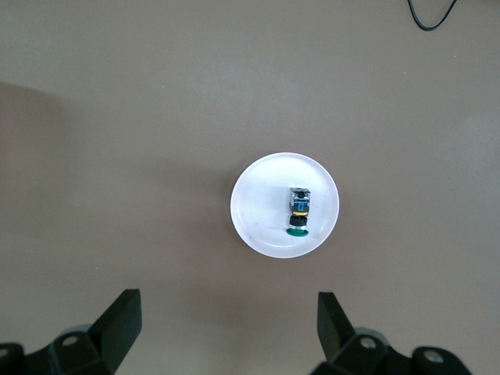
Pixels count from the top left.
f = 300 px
Quick check: width of the small white plate in cm?
About 18.7 cm across.
If I'm looking through this camera, how far away is the small white plate in cm?
52.5 cm.
